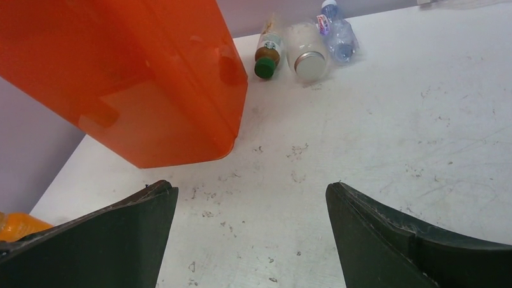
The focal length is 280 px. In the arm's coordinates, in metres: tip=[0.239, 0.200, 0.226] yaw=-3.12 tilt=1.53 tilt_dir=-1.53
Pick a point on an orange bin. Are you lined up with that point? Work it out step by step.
Orange bin: pixel (129, 64)
Going straight down, the gripper lands at: (326, 279)
Gap right in the image ≈ -0.159 m
Gap up in the image ≈ 0.201 m
Image right, in the arm's axes = (cos(yaw), sin(yaw)) = (cos(-3.12), sin(-3.12)) = (-1.000, -0.022)
Image up, in the arm's axes = (-sin(yaw), cos(yaw)) = (0.022, -1.000)
Move = gap right × image right + gap up × image up = -0.159 × (-1.000, -0.022) + 0.201 × (0.022, -1.000) = (0.163, -0.198) m
Target = tip + move = (0.239, 0.200) + (0.163, -0.198) = (0.402, 0.002) m
Length of the move = √(0.163² + (-0.198)²) = 0.256 m
Lined up (within 0.02 m)? 0.256 ≥ 0.02, so no
